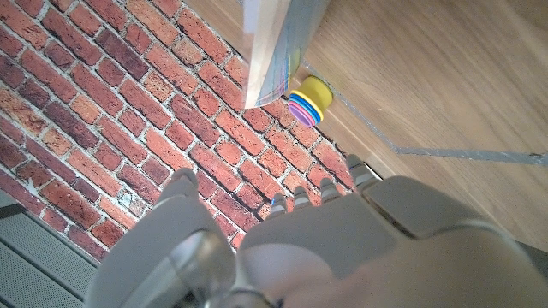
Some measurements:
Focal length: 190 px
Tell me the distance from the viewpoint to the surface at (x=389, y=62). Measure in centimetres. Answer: 22.3
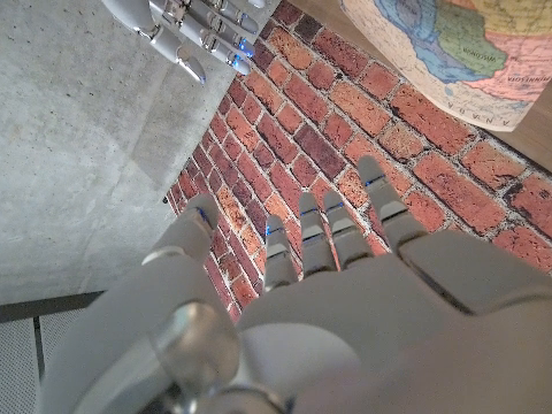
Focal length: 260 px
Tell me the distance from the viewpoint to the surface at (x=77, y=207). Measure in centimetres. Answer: 101.1
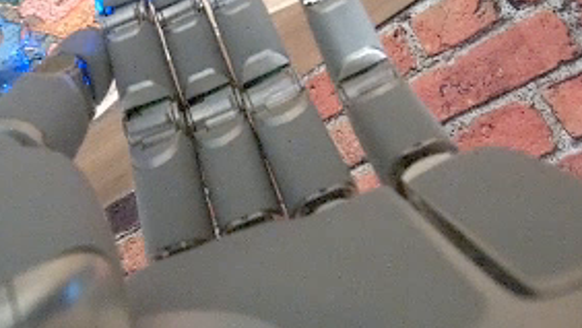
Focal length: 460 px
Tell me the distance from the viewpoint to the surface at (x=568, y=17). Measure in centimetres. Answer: 55.0
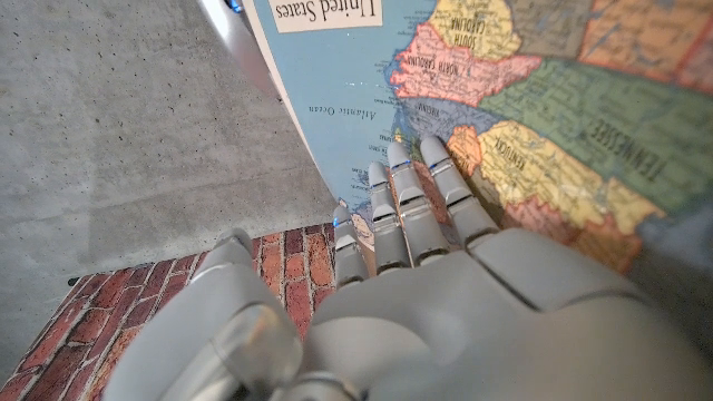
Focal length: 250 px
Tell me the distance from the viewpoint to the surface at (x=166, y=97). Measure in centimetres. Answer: 66.1
